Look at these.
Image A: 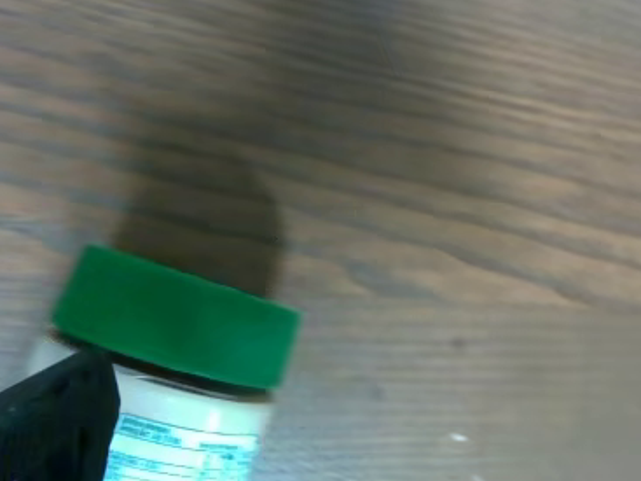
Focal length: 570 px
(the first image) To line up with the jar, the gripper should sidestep left.
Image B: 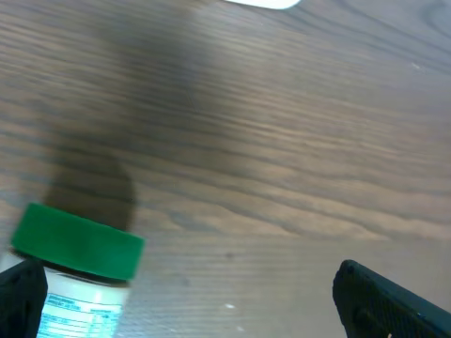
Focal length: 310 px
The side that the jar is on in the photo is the left.
